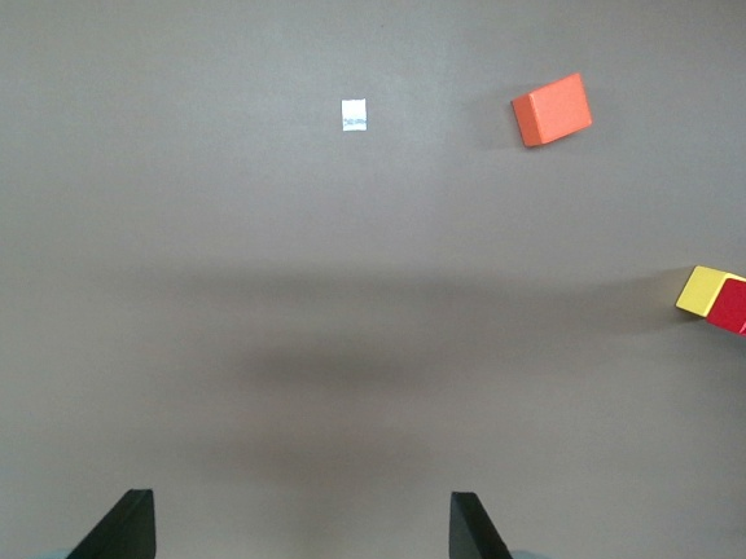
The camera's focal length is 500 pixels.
Input: How far the fingers are from the small white tag at (352, 106)? Report lengths in inches. Number only.
Output: 17.2
